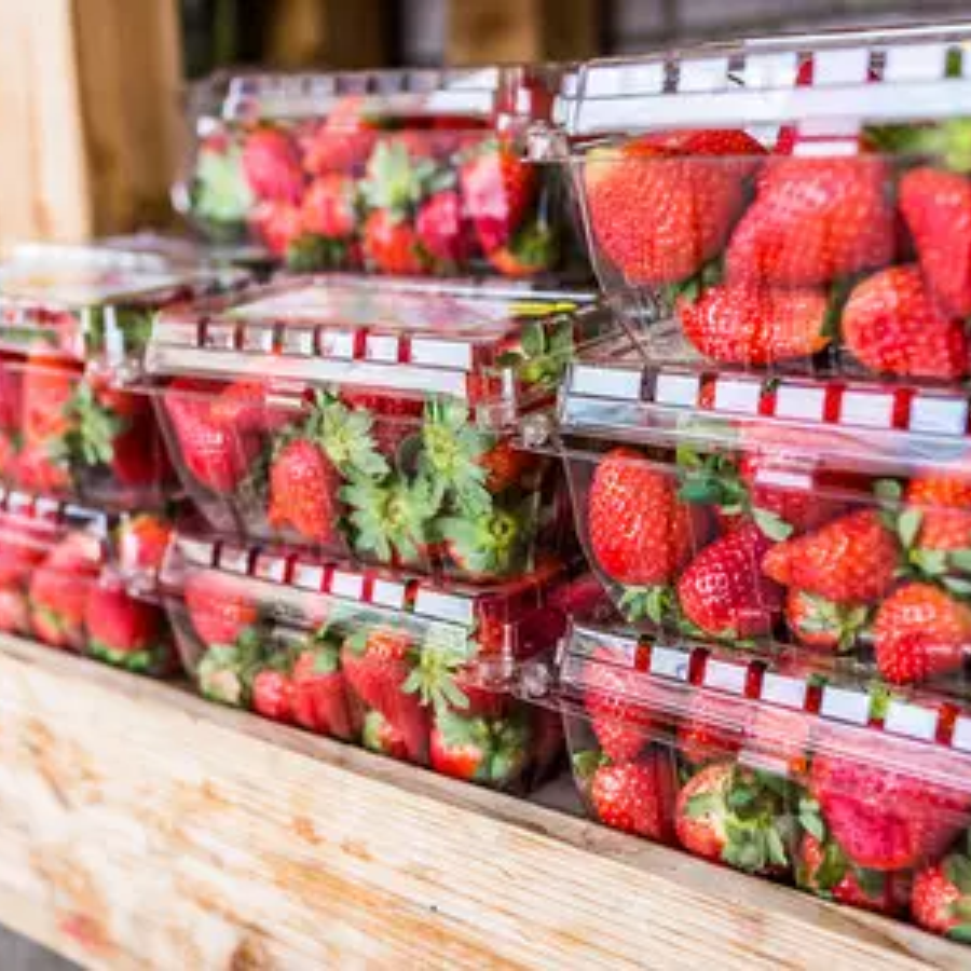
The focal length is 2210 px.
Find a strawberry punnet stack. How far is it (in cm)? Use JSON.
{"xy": [37, 438], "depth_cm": 91.9}
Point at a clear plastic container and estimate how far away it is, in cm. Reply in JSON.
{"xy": [373, 415], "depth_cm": 76.7}
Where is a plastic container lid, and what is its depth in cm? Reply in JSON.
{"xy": [869, 733], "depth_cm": 67.0}
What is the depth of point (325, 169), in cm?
91.2
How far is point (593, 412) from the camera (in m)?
0.710
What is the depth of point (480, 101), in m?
0.869
